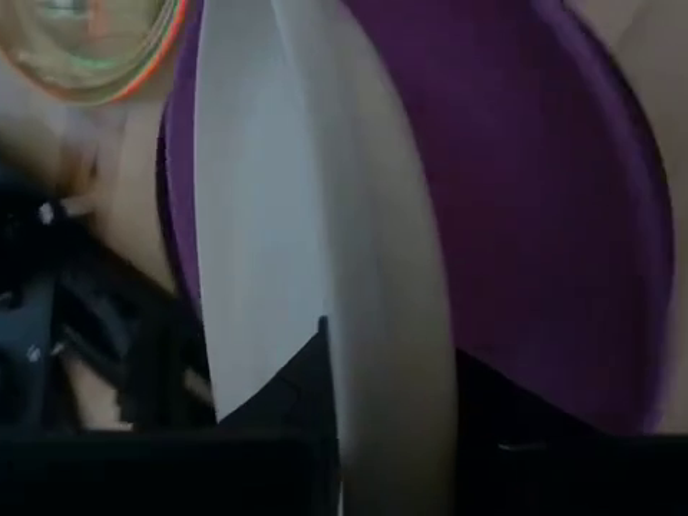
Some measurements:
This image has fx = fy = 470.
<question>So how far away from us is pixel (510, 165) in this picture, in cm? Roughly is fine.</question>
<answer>Roughly 15 cm.</answer>
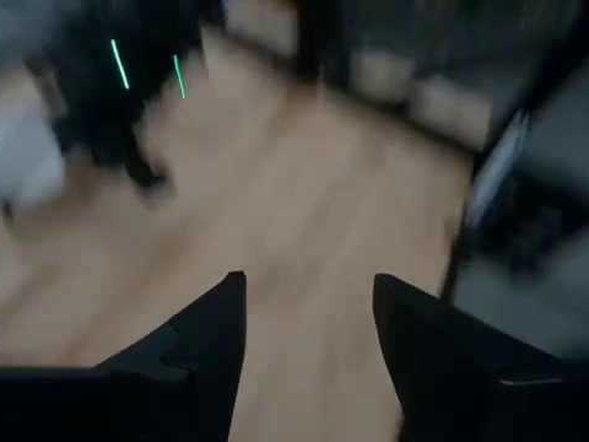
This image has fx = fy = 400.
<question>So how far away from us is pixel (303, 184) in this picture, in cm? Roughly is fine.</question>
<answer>Roughly 61 cm.</answer>
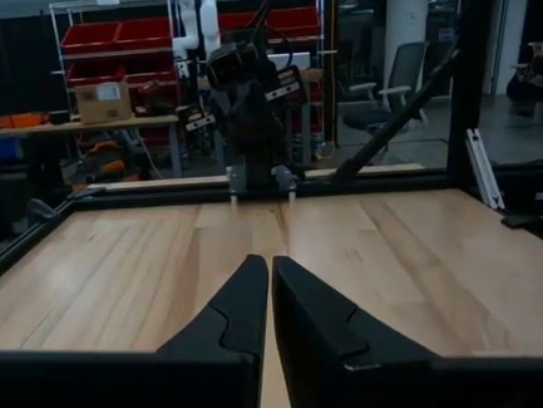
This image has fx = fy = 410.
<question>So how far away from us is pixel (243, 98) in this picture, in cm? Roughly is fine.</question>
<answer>Roughly 55 cm.</answer>
